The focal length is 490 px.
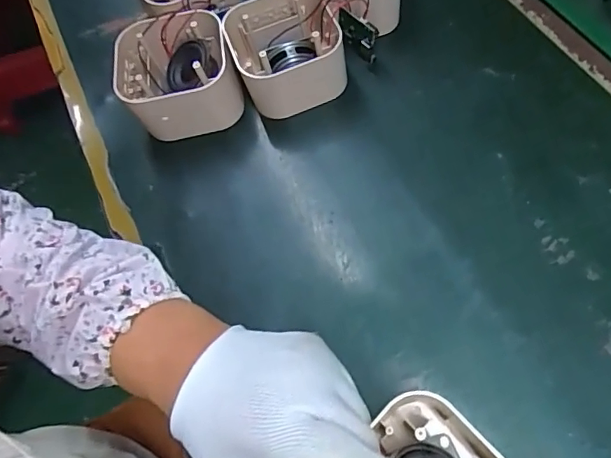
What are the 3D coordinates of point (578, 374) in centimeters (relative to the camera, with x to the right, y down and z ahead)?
(17.8, 9.3, 31.4)

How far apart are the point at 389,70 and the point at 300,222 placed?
0.548ft

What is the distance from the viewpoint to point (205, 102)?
0.385 metres

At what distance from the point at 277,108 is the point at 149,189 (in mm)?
125

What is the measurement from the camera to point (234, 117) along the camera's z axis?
0.413 m

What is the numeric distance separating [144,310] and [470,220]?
0.230 metres

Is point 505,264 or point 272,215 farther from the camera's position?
point 272,215

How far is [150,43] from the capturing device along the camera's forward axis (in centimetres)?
41.4

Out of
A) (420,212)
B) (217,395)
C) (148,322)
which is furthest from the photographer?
(420,212)

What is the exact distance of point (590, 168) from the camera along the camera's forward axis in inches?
13.90

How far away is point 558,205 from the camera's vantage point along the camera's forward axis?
0.350 m

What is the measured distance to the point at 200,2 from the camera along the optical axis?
40.8cm

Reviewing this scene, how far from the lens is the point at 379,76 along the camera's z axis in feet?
1.387

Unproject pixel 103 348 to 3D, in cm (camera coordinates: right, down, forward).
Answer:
(-11.8, 6.7, 32.1)

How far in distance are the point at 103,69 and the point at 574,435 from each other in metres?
0.494

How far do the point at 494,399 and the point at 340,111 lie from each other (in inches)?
9.93

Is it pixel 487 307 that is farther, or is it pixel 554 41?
pixel 554 41

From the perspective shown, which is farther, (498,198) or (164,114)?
(164,114)

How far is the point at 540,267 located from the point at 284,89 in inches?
9.40

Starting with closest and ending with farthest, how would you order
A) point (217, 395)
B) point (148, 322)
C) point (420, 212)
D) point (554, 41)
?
point (217, 395) → point (148, 322) → point (420, 212) → point (554, 41)

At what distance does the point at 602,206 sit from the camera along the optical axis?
1.132ft

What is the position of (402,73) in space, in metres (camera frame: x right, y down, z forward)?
(0.089, -0.144, 0.424)

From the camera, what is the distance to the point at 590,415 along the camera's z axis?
30.5cm
